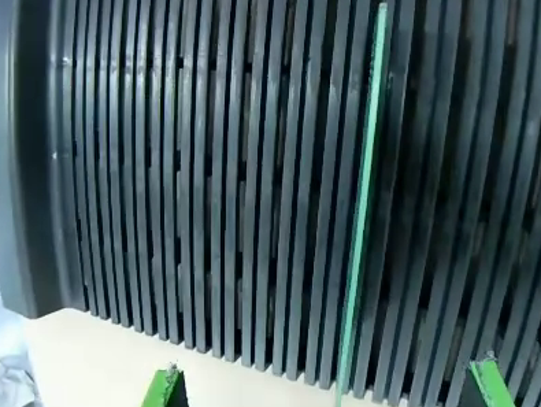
### In the actual world, the spot at (x=523, y=321) is how far from the spot at (x=269, y=204)? Measure in centimetres. Answer in JSON.
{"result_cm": 11.0}

### What's the distance from my viewpoint to the spot at (x=233, y=347)? Measure in centimetres. Answer in JSON.
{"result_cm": 22.3}

### From the camera, how far is the spot at (x=269, y=204)? Measure in centimetres. Answer in JSON.
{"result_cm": 19.6}

### How far away does the spot at (x=366, y=170) sit from the point where this was shot? Measure in centimetres. Answer in JSON.
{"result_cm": 17.3}

### Of the two, the spot at (x=96, y=225) and the spot at (x=362, y=13), which one is farther back? Answer in JSON.
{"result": "spot at (x=96, y=225)"}

### Find the distance between the spot at (x=523, y=321) and the camera. Measure in centimetres. Answer in JSON.
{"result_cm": 16.7}

